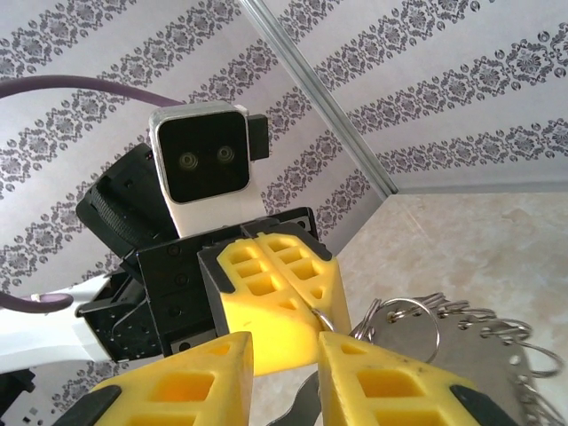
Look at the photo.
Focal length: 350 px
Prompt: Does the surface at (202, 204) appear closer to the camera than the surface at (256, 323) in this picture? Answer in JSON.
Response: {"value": false}

